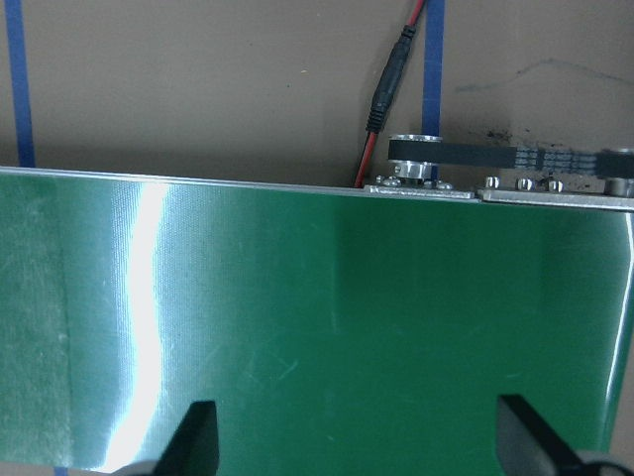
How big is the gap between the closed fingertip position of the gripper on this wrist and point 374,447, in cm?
8.2

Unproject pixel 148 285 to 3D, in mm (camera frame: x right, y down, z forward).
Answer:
(-84, 24, 219)

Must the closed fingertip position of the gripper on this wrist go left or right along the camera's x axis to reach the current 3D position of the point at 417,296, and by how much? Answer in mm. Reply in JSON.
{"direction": "right", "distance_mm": 33}

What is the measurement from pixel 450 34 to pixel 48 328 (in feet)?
0.856

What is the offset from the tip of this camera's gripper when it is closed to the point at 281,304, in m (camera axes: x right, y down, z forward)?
(-0.030, -0.027, 0.057)

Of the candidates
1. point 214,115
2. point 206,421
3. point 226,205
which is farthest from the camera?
point 214,115

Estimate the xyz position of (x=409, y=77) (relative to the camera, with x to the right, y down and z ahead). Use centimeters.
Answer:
(4.9, -8.9, 25.8)

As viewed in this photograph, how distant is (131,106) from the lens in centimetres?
26.8

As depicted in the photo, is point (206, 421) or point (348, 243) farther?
point (348, 243)

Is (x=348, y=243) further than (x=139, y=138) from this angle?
No

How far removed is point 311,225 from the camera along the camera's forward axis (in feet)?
0.687

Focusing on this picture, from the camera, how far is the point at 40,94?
0.882 feet

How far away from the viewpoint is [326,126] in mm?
265

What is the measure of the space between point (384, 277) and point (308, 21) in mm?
150

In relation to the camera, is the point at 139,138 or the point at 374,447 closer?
the point at 374,447

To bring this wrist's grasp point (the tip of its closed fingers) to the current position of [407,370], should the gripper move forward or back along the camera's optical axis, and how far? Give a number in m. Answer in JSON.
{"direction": "forward", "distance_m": 0.059}

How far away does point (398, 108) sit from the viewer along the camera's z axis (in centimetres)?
26.1

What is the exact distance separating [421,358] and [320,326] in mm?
50

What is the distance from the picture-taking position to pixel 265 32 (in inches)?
10.15

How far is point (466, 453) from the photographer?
224 mm

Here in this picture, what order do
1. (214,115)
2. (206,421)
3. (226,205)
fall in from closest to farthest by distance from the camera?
1. (206,421)
2. (226,205)
3. (214,115)

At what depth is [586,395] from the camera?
0.711ft

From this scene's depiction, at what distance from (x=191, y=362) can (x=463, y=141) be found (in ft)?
0.622

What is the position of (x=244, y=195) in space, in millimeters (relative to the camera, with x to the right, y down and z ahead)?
(-36, -18, 209)

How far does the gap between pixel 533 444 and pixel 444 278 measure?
0.098 meters

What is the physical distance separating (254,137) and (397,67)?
9.0 centimetres

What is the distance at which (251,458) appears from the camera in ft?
0.756
